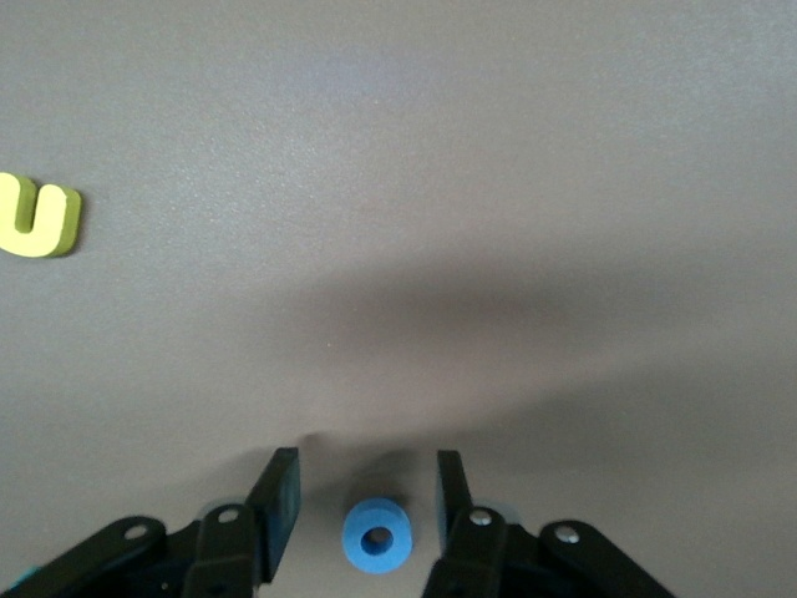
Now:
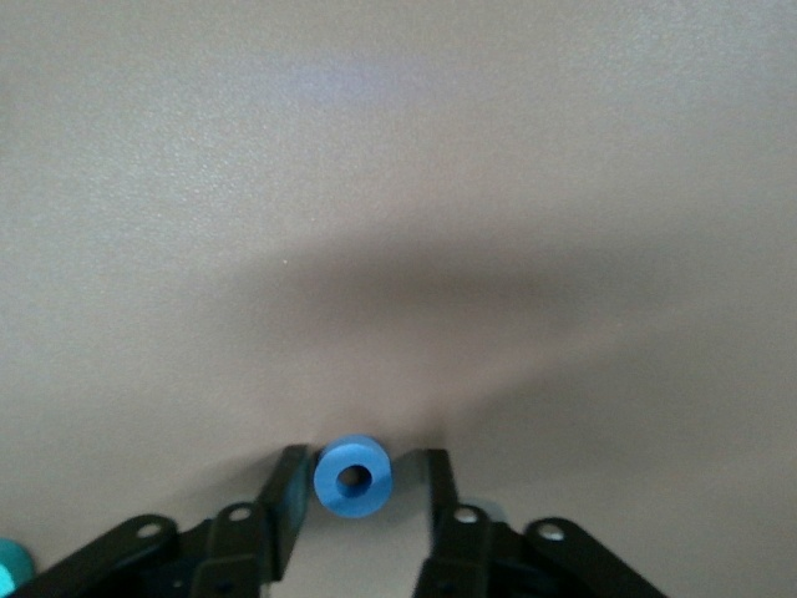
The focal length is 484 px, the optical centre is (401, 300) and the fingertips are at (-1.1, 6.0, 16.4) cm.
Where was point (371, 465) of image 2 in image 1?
[393, 527]
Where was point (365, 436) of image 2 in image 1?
[388, 498]
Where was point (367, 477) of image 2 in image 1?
[389, 537]
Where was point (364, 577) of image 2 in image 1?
out of view
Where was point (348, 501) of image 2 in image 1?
[370, 558]
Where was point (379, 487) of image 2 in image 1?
[399, 547]
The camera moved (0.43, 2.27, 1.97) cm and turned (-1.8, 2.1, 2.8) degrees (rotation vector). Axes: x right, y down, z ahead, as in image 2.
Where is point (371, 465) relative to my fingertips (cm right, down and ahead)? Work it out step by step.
Match in image 1: (393, 527)
Lens distortion: small
Corrected for the turn = (393, 527) rotated by (1.8, -2.1, -2.8) degrees = (386, 509)
Disparity in y = 509 - 465 = 44 px
Pixels from centre = 509 - 300 = 209 px
Depth = (focal length · move down - pixels from centre · move ahead) / disparity = (484 · 2.27 - 209 · 1.97) / 44 = (1098.68 - 411.73) / 44 = 686.95 / 44 = 15.6 cm
Right of the camera = (x - centre x) · depth / focal length = (371 - 401) · 15.6 / 484 = -1.0 cm
Down from the camera = (y - centre y) · depth / focal length = (465 - 300) · 15.6 / 484 = 5.3 cm
Offset = (right, down, depth) - fingertips = (-1.0, 5.3, 15.6) - (-1.1, 6.0, 16.4) = (0.1, -0.7, -0.8) cm
Would closing now pinch that exact spot? yes
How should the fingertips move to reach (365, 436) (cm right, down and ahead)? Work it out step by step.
Match in image 1: (388, 498)
Lens distortion: small
Corrected for the turn = (388, 498) rotated by (1.8, -2.1, -2.8) degrees = (380, 482)
Disparity in y = 482 - 436 = 46 px
Pixels from centre = 482 - 300 = 182 px
Depth = (focal length · move down - pixels from centre · move ahead) / disparity = (484 · 2.27 - 182 · 1.97) / 46 = (1098.68 - 358.54) / 46 = 740.14 / 46 = 16.1 cm
Right of the camera = (x - centre x) · depth / focal length = (365 - 401) · 16.1 / 484 = -1.2 cm
Down from the camera = (y - centre y) · depth / focal length = (436 - 300) · 16.1 / 484 = 4.5 cm
Offset = (right, down, depth) - fingertips = (-1.2, 4.5, 16.1) - (-1.1, 6.0, 16.4) = (-0.1, -1.5, -0.3) cm
Would closing now pinch that exact spot? maybe
